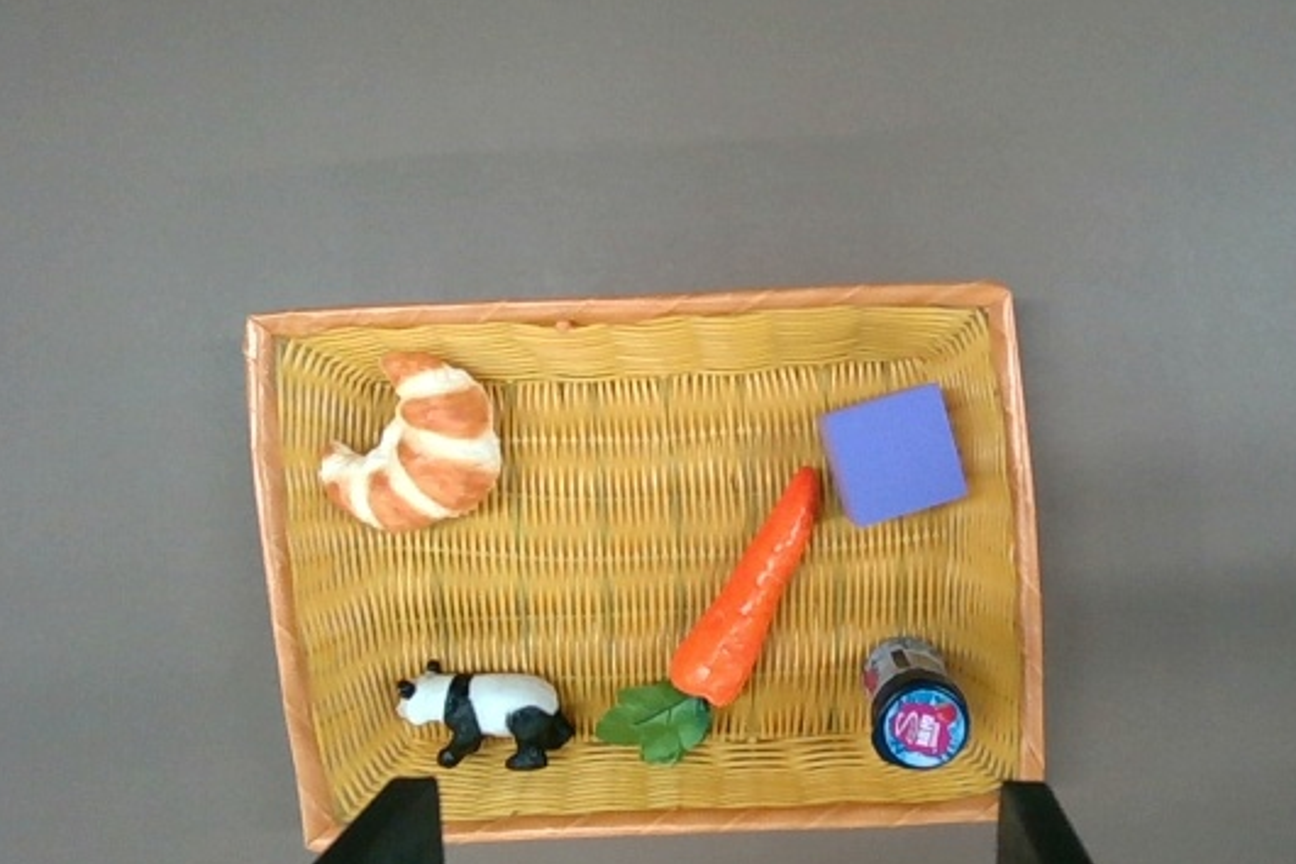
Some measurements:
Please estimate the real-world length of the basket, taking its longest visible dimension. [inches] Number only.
15.6
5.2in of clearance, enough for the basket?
No
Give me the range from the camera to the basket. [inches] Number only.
21.5
